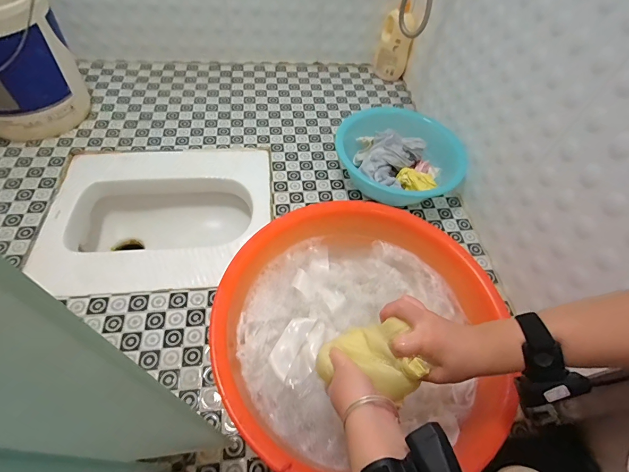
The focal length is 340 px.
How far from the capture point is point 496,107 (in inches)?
28.44

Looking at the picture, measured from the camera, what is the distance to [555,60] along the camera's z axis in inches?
22.64

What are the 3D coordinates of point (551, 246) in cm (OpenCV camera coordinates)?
(42.6, 2.0, 61.0)

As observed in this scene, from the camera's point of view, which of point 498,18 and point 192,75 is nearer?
point 498,18

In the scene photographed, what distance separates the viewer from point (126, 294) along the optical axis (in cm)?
67.3

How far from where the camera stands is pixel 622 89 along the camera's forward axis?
47.0 centimetres

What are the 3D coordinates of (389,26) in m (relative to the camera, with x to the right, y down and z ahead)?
(0.219, -0.615, 0.998)

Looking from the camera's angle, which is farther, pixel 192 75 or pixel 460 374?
pixel 192 75

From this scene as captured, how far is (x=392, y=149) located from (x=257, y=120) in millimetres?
427

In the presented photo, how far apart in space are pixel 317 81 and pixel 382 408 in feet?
3.42

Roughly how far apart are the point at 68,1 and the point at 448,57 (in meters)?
1.04

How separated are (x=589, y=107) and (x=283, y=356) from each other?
61.3cm

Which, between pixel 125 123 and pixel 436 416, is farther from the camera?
pixel 125 123

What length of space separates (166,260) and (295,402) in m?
0.42

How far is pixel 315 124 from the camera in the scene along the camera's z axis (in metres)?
1.02

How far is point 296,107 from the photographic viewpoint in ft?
3.48

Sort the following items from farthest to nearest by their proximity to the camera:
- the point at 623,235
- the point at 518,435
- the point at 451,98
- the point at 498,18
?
the point at 451,98 → the point at 498,18 → the point at 518,435 → the point at 623,235

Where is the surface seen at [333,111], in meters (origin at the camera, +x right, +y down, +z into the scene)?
(0.059, -0.387, 1.057)

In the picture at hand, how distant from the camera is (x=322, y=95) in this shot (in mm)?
1101

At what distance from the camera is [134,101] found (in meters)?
1.01

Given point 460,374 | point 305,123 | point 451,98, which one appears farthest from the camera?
point 305,123

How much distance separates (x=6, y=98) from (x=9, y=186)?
20.3 cm

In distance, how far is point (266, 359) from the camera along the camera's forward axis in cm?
54.7
